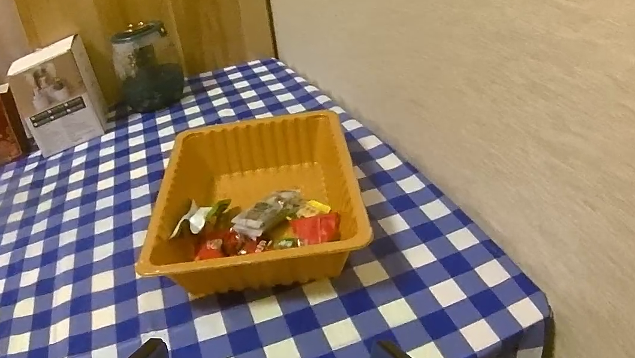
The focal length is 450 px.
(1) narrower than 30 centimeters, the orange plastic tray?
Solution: yes
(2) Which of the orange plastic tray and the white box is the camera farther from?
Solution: The white box is the farther one.
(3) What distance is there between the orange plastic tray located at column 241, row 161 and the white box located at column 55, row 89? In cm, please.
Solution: Somewhere around 39.5 centimeters.
